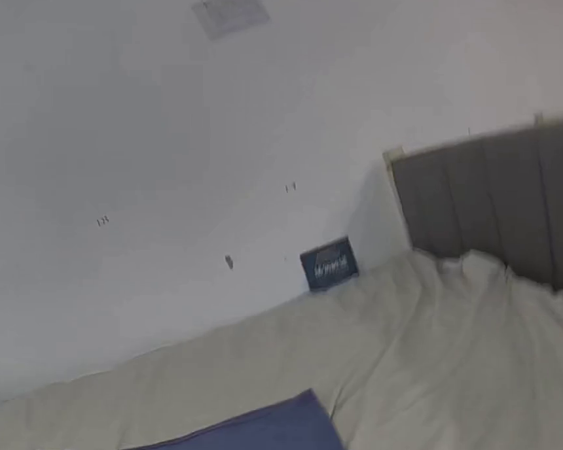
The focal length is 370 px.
The surface at (10,233) is less than 600 millimeters from camera, true? Write 1 for yes and 0 for no.
Answer:
0
which one is more distant the surface at (454,96) or the surface at (24,385)
Answer:
The surface at (454,96).
Please tell me the depth of the surface at (188,407) as seen from the camera.
Answer:
626 millimeters.
In this picture, how far from the camera is the surface at (141,6)?
Answer:
1125 millimeters.
If I'm looking through this camera, how far away is the surface at (228,117)?
Answer:
1183 millimeters.
depth from camera for the surface at (45,298)
Answer:
1084 millimeters.
